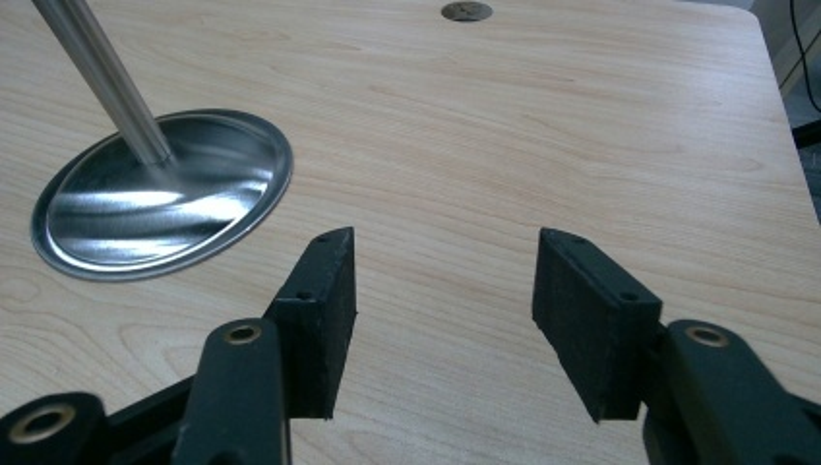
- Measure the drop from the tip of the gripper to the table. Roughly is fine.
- 0.08 m
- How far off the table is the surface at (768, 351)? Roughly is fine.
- 0.00 m
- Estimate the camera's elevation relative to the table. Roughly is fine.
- 0.17 m
